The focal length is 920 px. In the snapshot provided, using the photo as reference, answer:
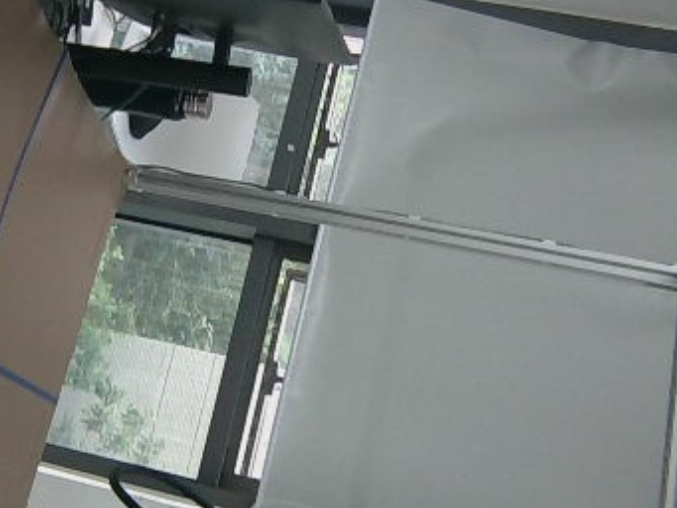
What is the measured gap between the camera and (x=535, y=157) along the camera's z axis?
115.98 inches

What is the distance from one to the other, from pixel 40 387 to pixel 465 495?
1570mm

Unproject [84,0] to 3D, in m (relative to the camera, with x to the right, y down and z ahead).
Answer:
(-0.374, -0.374, 1.323)

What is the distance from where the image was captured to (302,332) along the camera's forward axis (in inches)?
106.41

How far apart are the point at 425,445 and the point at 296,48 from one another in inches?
64.30

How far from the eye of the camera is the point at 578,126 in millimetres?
2975

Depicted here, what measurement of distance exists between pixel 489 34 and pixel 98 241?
194.3 centimetres

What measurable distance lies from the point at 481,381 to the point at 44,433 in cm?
155.0

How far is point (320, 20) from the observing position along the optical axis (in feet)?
3.493

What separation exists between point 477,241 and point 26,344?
0.706m

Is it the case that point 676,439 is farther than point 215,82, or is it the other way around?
point 676,439

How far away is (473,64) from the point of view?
3.017 m

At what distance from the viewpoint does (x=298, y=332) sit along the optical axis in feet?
8.884

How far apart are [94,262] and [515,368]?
5.097 feet

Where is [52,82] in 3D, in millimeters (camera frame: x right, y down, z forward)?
(-366, -221, 1149)

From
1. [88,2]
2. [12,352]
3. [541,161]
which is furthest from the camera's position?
[541,161]

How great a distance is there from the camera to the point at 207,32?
1.222m

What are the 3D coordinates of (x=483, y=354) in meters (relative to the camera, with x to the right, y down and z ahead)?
(0.409, 0.285, 2.697)

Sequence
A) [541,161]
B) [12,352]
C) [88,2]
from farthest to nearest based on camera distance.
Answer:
[541,161] → [88,2] → [12,352]

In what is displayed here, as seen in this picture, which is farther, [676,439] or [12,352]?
[676,439]

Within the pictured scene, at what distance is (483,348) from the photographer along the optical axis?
2.701 metres

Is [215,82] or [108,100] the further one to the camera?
[108,100]

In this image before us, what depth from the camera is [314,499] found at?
259.2 centimetres
